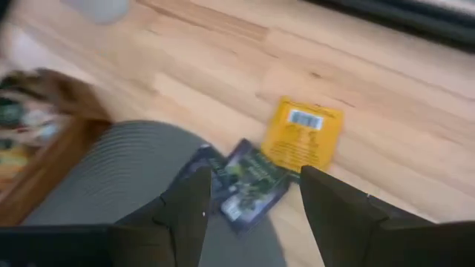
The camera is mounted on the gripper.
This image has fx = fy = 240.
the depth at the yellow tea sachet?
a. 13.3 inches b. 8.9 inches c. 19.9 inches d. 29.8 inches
b.
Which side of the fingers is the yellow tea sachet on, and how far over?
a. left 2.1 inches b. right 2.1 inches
b.
